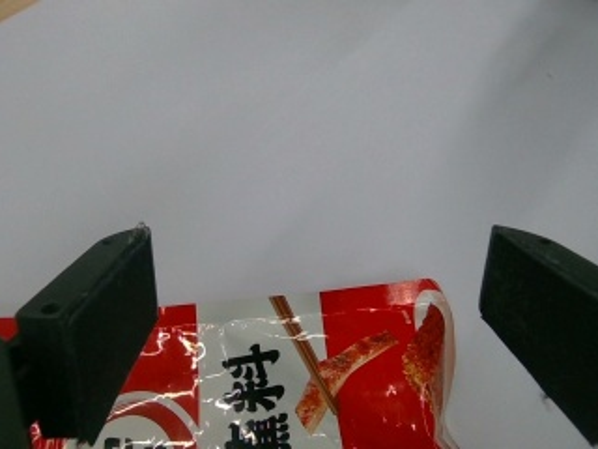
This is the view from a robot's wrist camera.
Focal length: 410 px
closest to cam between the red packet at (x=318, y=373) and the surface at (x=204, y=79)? Pretty sure it's the red packet at (x=318, y=373).
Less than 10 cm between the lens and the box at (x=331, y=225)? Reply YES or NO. I'd need a view that shows the box, and this one doesn't.
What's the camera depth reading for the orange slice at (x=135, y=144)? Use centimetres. This photo doesn't show any orange slice.
